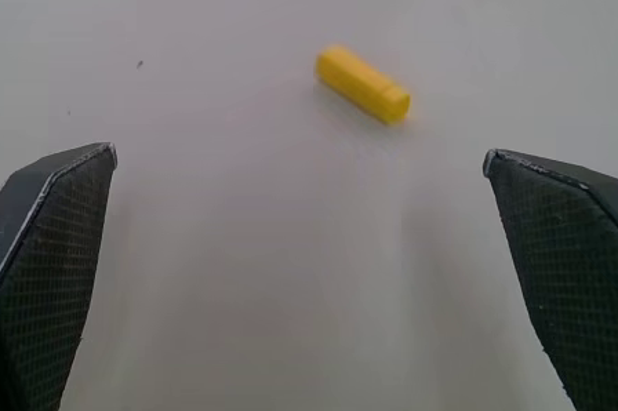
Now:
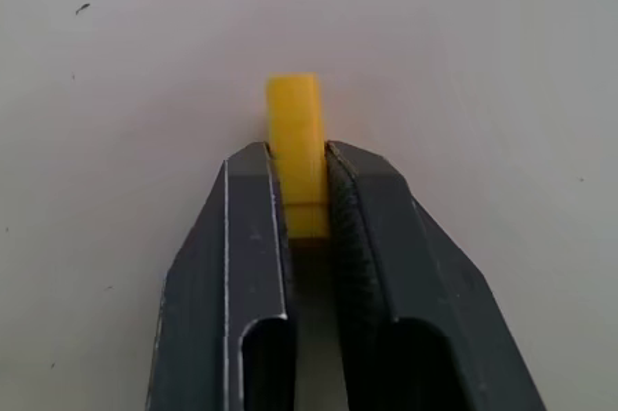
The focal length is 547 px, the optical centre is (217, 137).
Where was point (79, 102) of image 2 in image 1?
[148, 103]
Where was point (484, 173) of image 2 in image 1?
[398, 55]
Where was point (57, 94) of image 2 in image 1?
[131, 104]
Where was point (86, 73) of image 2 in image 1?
[142, 88]
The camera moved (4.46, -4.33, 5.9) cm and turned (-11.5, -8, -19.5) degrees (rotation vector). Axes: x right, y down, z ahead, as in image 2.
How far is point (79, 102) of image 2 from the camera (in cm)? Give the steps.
Same point in image 1: (148, 103)
Lens distortion: small
With the camera's turn undone = (148, 103) rotated by (11.5, 8, 19.5) degrees = (257, -17)
Disparity in x = 257 - 79 = 178 px
Pixels from centre = 257 - 217 = 40 px
Depth = (focal length × move right - pixels from centre × move ahead) / disparity = (547 × 4.46 - 40 × 5.9) / 178 = (2439.62 - 236) / 178 = 2203.62 / 178 = 12.4 cm
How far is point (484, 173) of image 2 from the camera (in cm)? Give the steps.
Same point in image 1: (398, 55)
Lens distortion: small
With the camera's turn undone = (398, 55) rotated by (11.5, 8, 19.5) degrees = (535, 18)
Disparity in y = 18 - 173 = -155 px
Pixels from centre = 18 - 137 = -119 px
Depth = (focal length × move down - pixels from centre × move ahead) / disparity = (547 × (-4.33) - (-119) × 5.9) / (-155) = (-2368.51 - (-702.1)) / (-155) = -1666.41 / (-155) = 10.8 cm
